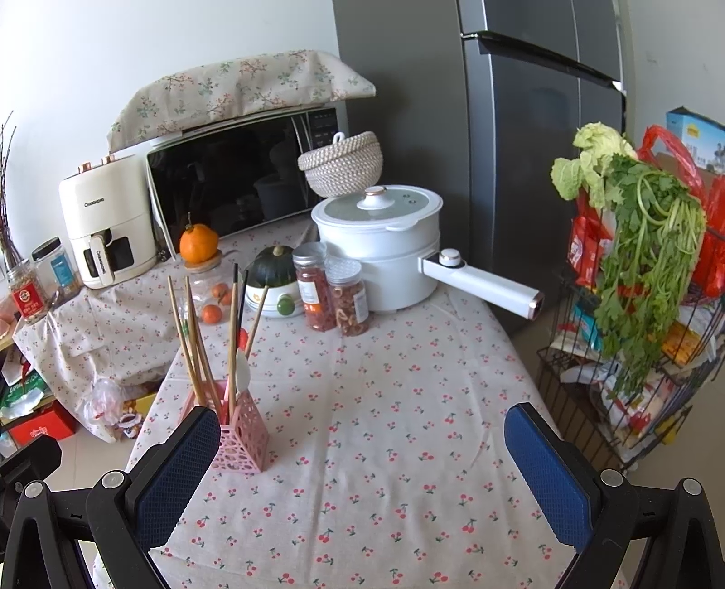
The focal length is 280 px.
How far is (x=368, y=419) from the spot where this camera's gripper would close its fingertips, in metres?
0.325

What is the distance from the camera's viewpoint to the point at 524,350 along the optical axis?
90.1 cm

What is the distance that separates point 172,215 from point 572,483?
0.778m

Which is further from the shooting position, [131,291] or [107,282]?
[131,291]

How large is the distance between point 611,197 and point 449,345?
1.141ft

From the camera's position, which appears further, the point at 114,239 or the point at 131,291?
the point at 131,291

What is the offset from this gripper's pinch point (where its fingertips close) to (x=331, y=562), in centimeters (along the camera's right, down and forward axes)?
(-3.4, 22.7, 13.8)

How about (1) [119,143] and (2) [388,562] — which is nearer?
(2) [388,562]

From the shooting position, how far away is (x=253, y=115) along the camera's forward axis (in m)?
0.627

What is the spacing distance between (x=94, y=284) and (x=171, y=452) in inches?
32.52

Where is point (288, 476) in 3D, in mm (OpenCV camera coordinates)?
(-92, 210, 364)

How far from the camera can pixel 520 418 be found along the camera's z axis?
0.315ft

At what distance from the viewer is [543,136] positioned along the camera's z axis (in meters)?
0.665

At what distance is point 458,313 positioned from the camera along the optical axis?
1.965ft

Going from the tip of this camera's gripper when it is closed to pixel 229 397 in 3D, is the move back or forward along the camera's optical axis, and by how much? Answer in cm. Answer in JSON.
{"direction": "forward", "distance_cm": 20.3}

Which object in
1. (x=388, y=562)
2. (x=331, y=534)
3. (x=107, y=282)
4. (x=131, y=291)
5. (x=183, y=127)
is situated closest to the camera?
(x=388, y=562)

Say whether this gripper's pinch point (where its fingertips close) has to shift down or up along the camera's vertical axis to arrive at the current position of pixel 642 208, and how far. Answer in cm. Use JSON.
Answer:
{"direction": "up", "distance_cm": 12.6}

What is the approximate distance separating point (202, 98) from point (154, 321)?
0.542 m

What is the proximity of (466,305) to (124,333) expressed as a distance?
2.628ft

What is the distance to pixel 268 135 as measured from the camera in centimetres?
66.7

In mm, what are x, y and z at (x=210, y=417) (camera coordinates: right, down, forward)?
(-53, 39, 102)

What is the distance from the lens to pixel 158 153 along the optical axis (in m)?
0.553

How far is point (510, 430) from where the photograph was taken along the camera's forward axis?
10.3 centimetres

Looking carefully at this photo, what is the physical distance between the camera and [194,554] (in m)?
0.265

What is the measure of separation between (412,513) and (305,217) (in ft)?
2.435

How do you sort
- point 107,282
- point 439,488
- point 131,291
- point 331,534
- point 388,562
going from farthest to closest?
point 131,291
point 107,282
point 439,488
point 331,534
point 388,562

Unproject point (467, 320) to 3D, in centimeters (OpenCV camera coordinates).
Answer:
(18.4, 2.8, 58.0)
